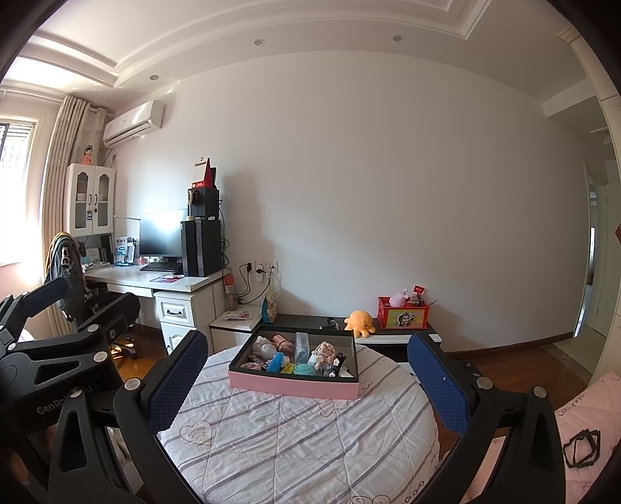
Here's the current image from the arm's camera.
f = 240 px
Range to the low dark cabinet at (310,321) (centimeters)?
Approximately 158.7 centimeters.

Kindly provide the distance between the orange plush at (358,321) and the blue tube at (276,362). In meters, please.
The distance is about 0.950 meters.

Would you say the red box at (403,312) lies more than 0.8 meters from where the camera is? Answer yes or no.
yes

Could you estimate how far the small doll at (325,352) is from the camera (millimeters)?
Roughly 510 millimeters.

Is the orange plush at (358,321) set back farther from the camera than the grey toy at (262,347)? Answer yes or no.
yes

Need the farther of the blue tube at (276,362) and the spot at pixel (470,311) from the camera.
The spot at pixel (470,311) is deeper.

